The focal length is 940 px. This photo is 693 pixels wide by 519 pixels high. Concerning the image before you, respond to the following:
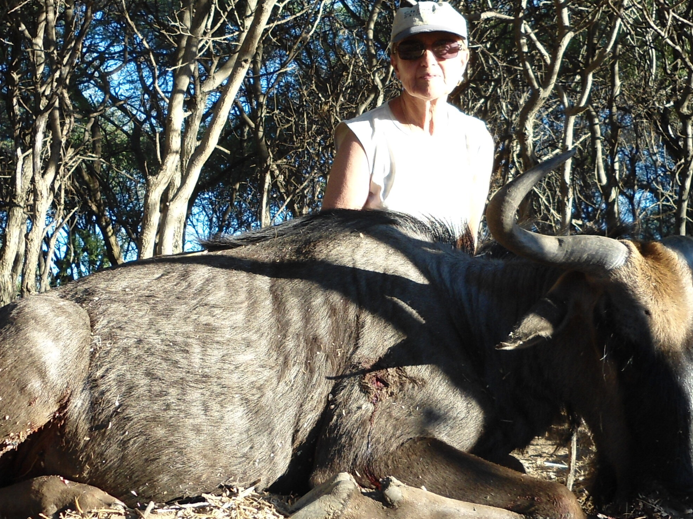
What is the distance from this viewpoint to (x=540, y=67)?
42.5 feet

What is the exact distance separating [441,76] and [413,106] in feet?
0.80

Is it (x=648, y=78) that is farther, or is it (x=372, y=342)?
(x=648, y=78)

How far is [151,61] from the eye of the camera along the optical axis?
8.69 meters

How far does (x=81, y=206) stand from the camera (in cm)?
1776

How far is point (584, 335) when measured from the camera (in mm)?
4479

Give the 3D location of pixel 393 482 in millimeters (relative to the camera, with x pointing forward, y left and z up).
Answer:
(4036, -200, -947)

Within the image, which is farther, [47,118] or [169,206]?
[47,118]

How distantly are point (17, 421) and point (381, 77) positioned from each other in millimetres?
8628

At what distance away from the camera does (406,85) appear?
5739 mm

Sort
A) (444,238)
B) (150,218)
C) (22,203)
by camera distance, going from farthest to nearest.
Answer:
(22,203) > (150,218) > (444,238)

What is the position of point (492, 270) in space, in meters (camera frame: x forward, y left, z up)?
(4.97, -0.77, -0.06)

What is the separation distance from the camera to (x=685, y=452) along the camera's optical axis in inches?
159

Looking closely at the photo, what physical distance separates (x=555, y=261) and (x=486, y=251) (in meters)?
1.09

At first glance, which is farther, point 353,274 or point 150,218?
point 150,218

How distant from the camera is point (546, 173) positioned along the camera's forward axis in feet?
14.1

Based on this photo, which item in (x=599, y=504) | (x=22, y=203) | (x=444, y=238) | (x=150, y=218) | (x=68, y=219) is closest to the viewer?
(x=599, y=504)

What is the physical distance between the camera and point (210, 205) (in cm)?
2122

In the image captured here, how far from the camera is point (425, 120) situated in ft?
18.7

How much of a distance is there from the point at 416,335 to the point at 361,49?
9.13m

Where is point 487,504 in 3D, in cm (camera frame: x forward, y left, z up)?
(409, -61, -106)

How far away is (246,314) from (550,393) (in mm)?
1544

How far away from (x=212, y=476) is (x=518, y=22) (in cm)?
542
